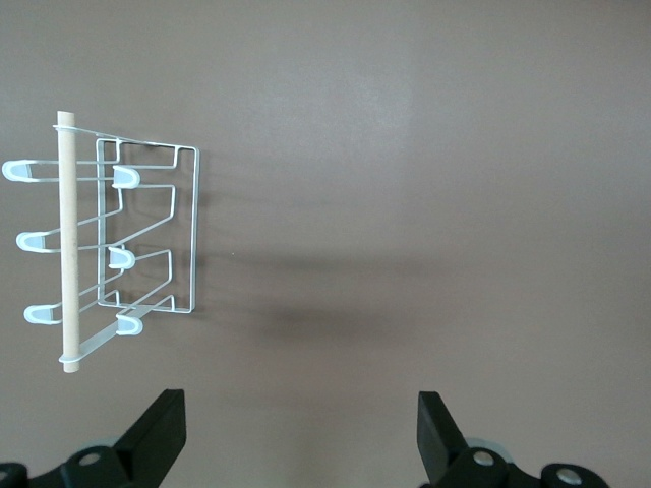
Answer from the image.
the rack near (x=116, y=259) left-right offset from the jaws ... 196 mm to the left
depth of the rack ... 380 mm
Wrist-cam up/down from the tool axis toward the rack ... up
